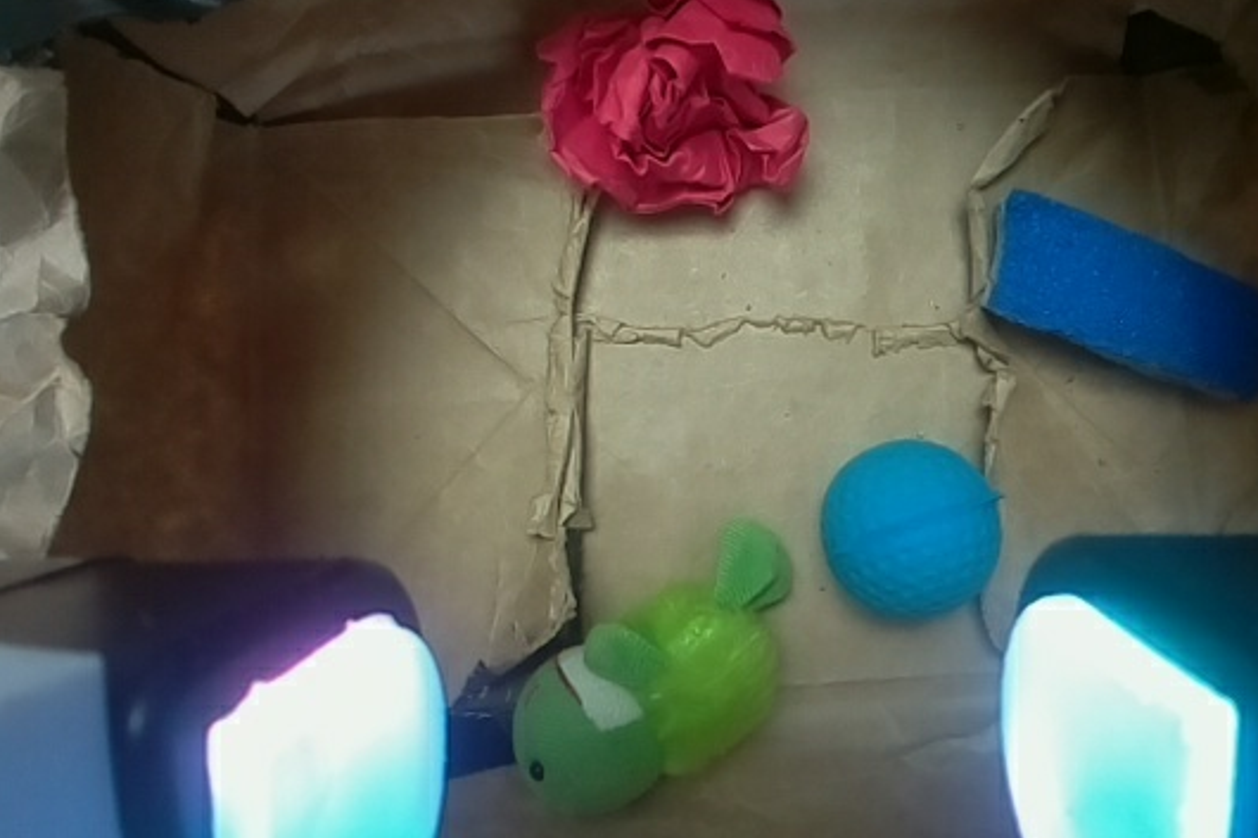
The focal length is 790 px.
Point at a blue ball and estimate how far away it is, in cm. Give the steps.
Location: (915, 525)
Edge pixels: (820, 530), (1000, 530)
Size in pixels = 1000 - 820 = 180 px
Actual size ≈ 3.9 cm
Distance from the camera = focal length * actual size / size in pixels = 790 * 3.9 / 180 = 17.1 cm
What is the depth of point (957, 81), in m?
0.206
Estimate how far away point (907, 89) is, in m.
0.208
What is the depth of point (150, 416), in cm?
18.4
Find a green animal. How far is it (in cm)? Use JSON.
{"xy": [649, 699], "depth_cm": 16.0}
